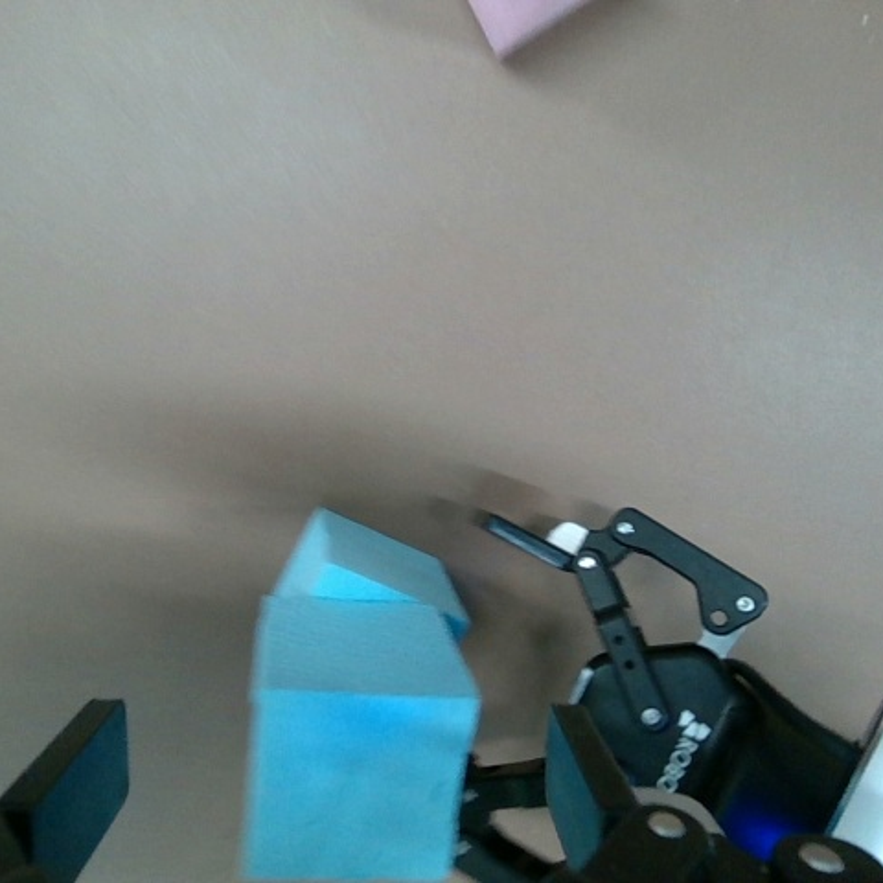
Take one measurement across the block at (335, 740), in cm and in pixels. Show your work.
True size ≈ 6.0 cm
Edge pixels: (251, 736), (470, 747)
Size in pixels = √((470 − 251)² + (747 − 736)²) = 219 px
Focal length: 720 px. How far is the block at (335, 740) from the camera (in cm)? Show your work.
Distance = focal length × true size / size in pixels = 720 × 6.0 / 219 = 19.7 cm
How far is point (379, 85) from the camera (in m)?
0.27
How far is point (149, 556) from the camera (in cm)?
30.2
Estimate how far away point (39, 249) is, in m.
0.27
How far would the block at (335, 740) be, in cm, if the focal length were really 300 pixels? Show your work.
Distance = focal length × true size / size in pixels = 300 × 6.0 / 219 = 8.2 cm
